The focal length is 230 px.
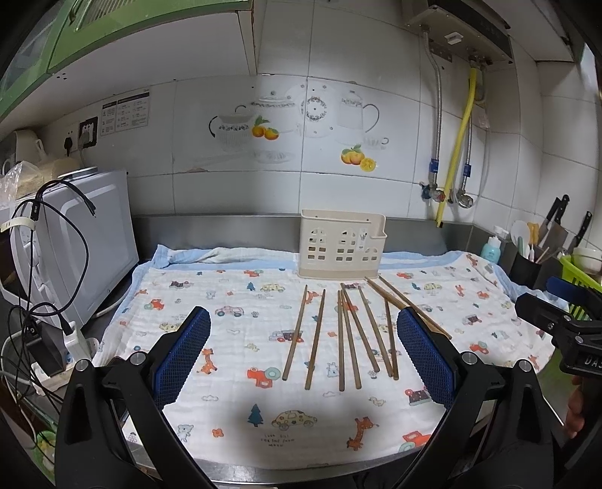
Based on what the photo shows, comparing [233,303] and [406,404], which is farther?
[233,303]

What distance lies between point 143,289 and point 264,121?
474 millimetres

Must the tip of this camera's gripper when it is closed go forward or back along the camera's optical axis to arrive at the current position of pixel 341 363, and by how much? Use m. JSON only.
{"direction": "forward", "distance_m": 0.170}

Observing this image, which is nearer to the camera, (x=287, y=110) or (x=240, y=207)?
(x=287, y=110)

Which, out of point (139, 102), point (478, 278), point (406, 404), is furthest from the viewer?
point (478, 278)

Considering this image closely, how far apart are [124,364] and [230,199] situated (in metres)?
0.539

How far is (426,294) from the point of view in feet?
1.550

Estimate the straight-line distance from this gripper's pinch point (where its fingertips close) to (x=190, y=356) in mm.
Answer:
69

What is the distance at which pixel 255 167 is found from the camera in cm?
53.7

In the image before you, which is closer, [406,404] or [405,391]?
[406,404]

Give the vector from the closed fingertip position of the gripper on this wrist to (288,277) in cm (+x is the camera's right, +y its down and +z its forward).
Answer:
(-3.5, 4.1, 38.8)

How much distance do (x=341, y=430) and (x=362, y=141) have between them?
1.985 ft

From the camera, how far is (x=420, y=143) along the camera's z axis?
57.0 centimetres

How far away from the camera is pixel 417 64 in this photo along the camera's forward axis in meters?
0.470

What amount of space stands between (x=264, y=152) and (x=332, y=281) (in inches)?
13.57

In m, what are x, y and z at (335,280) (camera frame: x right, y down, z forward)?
(0.072, 0.083, 0.518)

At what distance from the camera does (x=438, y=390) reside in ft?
0.203

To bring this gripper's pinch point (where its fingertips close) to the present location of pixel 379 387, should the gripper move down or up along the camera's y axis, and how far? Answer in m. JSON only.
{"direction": "down", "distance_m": 0.161}

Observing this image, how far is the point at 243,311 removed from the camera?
0.396 metres

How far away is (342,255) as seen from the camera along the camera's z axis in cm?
50.1

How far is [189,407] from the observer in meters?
0.205

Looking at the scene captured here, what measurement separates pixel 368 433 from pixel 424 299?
33.8cm

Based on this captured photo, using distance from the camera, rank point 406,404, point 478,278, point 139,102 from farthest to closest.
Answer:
point 478,278 > point 139,102 > point 406,404

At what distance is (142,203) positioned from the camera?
1.691 ft

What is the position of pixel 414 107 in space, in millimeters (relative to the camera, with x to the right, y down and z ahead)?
(318, -391, 524)

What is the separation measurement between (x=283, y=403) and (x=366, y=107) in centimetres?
64.5

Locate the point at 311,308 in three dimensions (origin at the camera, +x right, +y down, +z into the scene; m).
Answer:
(0.015, 0.120, 0.421)
